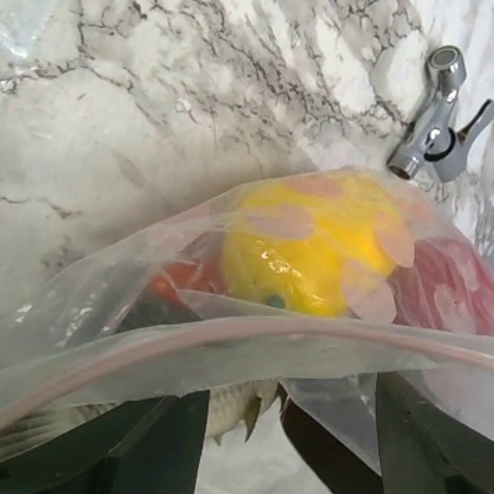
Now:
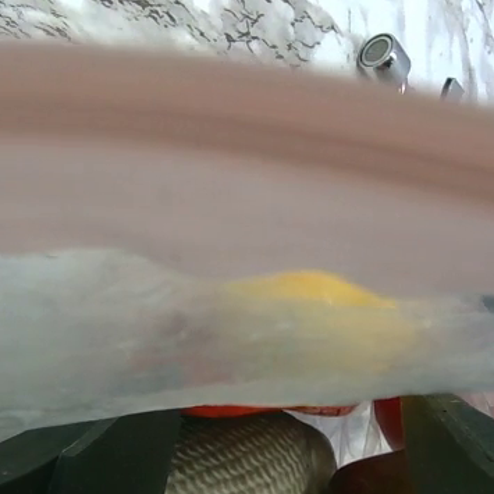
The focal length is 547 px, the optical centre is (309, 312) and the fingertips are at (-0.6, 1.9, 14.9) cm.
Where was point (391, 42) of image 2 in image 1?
[457, 55]
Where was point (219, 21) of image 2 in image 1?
out of view
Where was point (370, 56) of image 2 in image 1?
[438, 60]
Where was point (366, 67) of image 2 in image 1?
[432, 68]
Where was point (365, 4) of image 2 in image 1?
[447, 18]
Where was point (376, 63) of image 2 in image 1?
[440, 67]
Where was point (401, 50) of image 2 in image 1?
[462, 64]
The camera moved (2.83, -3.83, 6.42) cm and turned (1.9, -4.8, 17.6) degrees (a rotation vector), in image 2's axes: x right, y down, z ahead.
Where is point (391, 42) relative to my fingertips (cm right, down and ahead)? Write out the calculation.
In image 1: (457, 55)
Lens distortion: small
With the camera's turn undone = (457, 55) rotated by (-1.9, 4.8, -17.6) degrees = (421, 32)
Parallax in x = 421 − 391 = 30 px
Pixels from centre = 421 − 309 = 112 px
Depth = (focal length × move right − pixels from centre × move ahead) / parallax = (547 × 2.83 − 112 × 6.42) / 30 = (1548.01 − 719.04) / 30 = 828.97 / 30 = 27.6 cm
Right of the camera = (x − centre x) × depth / focal length = (391 − 309) × 27.6 / 547 = 4.1 cm
Down from the camera = (y − centre y) × depth / focal length = (42 − 312) × 27.6 / 547 = -13.6 cm
Offset = (right, down, depth) − fingertips = (4.1, -13.6, 27.6) − (-0.6, 1.9, 14.9) = (4.7, -15.5, 12.7) cm
Between the fingers? no
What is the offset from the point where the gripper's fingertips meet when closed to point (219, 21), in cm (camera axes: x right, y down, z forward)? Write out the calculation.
In image 1: out of view, so can't triangulate
Estimated depth ≈ 20.0 cm
Right of the camera ≈ -3.4 cm
Down from the camera ≈ -10.8 cm
Offset = (right, down, depth) − fingertips = (-3.4, -10.8, 20.0) − (-0.6, 1.9, 14.9) = (-2.8, -12.7, 5.1) cm
Between the fingers? no
